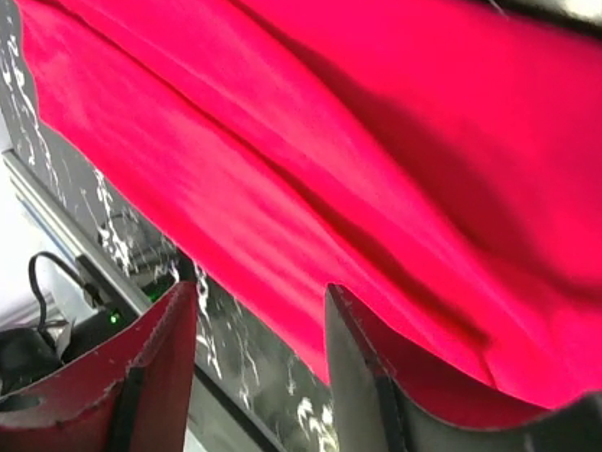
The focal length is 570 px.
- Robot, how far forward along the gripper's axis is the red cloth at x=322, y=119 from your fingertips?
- around 7.1 centimeters
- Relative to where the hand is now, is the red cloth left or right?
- right
